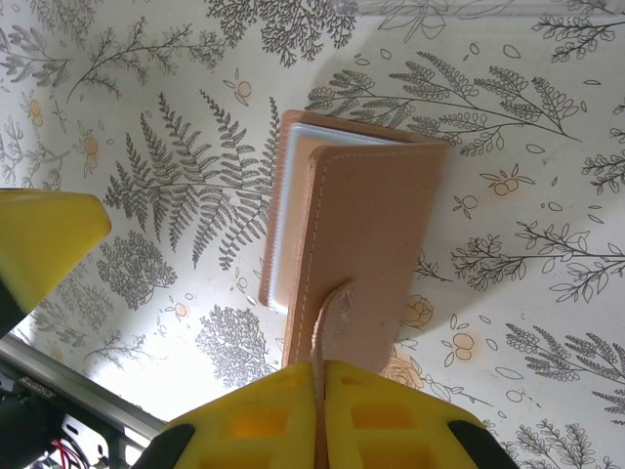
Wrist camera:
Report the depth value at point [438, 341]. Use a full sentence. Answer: Along the camera's viewing axis, point [438, 341] is 7.1 inches out.
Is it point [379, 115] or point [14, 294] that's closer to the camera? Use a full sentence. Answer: Weighing point [379, 115] against point [14, 294] for camera distance, the nearer is point [14, 294].
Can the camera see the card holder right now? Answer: Yes
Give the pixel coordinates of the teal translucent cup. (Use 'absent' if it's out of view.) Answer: absent
